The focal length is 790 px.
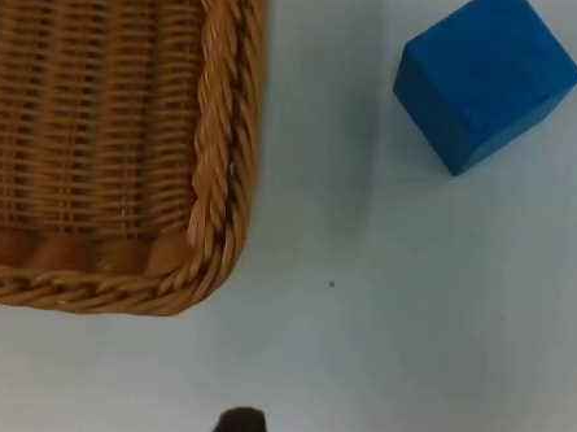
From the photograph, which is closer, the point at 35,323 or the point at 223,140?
the point at 223,140

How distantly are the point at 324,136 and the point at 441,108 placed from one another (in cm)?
6.0

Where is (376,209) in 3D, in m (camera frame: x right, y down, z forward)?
(0.039, -0.003, 0.349)

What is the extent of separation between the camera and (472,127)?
0.305m

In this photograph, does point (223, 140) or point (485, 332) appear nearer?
point (223, 140)

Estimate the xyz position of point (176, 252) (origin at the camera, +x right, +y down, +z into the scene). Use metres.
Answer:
(-0.043, 0.014, 0.304)

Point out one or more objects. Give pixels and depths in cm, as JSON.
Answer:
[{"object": "blue cube", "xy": [485, 74], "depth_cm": 30.9}, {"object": "basket", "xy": [219, 110], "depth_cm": 29.5}]

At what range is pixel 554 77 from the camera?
1.010 feet

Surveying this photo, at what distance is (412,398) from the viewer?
1.091 feet

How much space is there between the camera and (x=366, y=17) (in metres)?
0.367

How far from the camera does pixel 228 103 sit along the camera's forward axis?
11.62 inches

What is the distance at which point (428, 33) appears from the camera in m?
0.313

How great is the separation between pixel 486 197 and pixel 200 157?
127 millimetres

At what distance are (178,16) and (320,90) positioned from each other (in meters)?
0.071

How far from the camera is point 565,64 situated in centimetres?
30.9

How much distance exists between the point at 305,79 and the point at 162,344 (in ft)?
0.441

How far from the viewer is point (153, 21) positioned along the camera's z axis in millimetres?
358

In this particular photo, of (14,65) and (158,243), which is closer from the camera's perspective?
(158,243)
